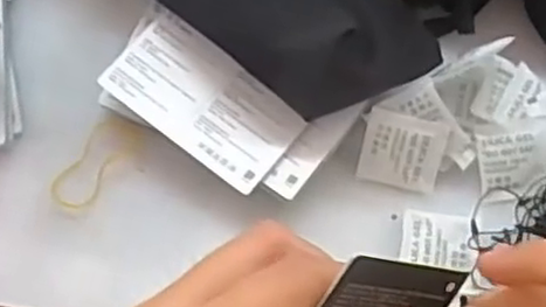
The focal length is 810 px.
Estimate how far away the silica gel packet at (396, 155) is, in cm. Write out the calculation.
Endpoints: (362, 141), (441, 161)
Real size ≈ 4.2 cm
Size in pixels = sqrt((441 - 362)^2 + (161 - 141)^2) = 81 px
Distance from the camera = focal length * real size / size in pixels = 810 * 4.2 / 81 = 42.0 cm
